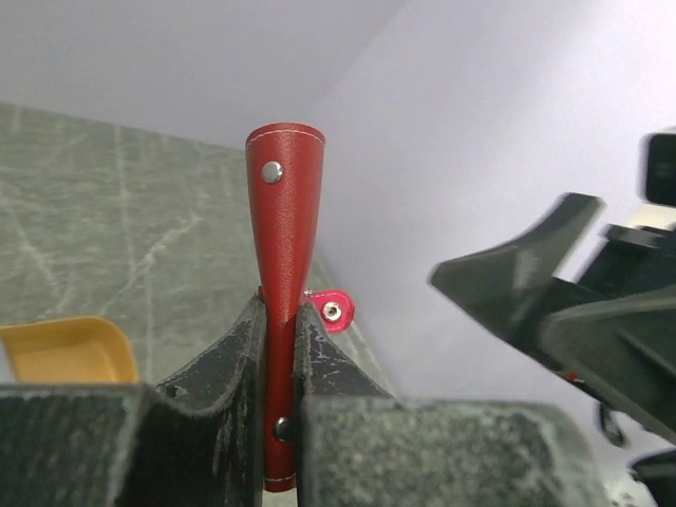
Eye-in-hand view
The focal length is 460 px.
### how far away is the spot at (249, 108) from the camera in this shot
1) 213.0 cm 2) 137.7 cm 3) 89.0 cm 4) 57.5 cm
3

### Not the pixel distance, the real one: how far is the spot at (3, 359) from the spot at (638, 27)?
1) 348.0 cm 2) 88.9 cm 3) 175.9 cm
2

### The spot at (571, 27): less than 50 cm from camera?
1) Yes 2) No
2

